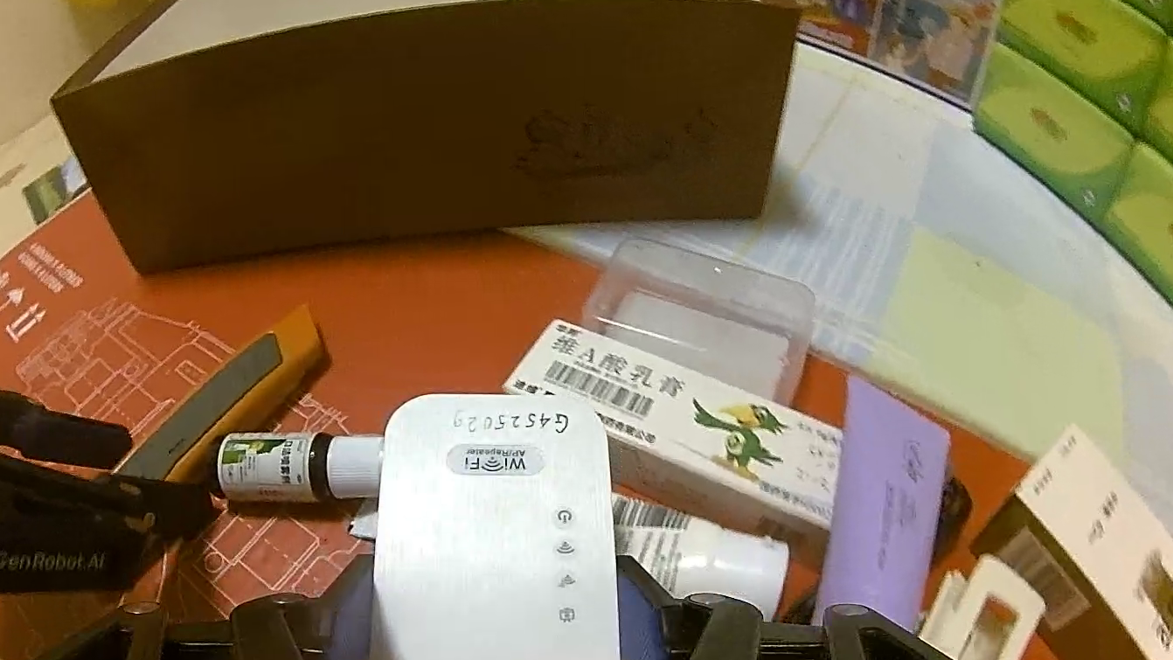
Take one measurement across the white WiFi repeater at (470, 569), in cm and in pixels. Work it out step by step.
Actual span ≈ 5.0 cm
Edge pixels: (374, 569), (616, 569)
Span in pixels = 616 - 374 = 242 px
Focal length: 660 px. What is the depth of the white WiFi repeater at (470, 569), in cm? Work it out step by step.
Distance from the camera = focal length · actual span / span in pixels = 660 · 5.0 / 242 = 13.6 cm
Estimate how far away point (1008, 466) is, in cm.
20.8
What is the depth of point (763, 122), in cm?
26.0
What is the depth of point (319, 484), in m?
0.207
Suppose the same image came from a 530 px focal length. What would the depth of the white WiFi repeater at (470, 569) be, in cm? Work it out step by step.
Distance from the camera = focal length · actual span / span in pixels = 530 · 5.0 / 242 = 11.0 cm
